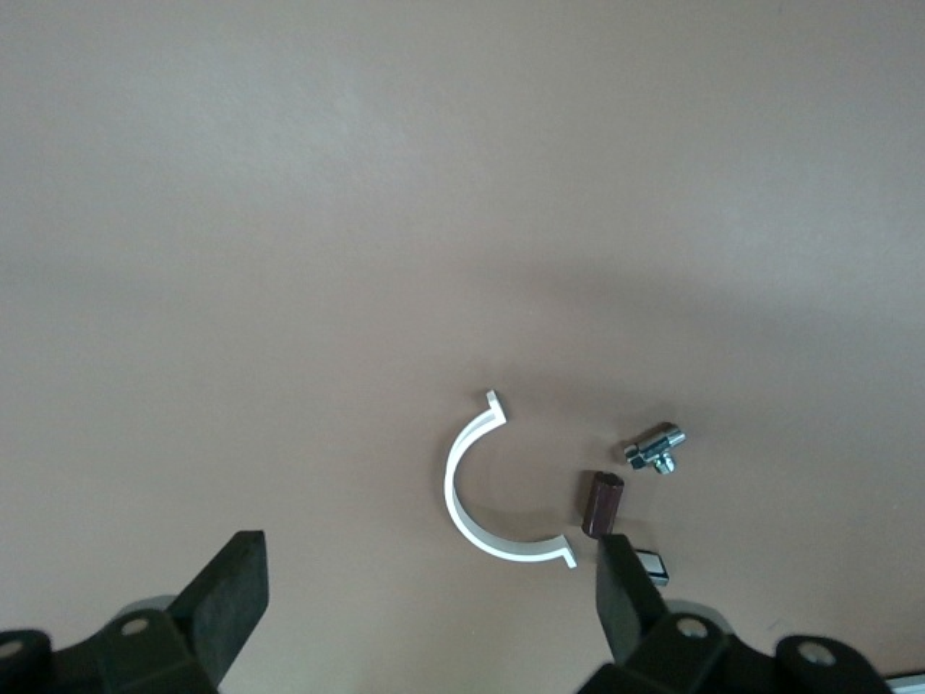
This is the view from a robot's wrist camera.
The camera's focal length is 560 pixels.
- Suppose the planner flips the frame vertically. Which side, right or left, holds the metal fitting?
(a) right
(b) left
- a
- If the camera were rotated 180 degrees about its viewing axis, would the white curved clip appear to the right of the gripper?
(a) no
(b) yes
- a
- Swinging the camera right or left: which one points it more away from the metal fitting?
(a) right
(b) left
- b
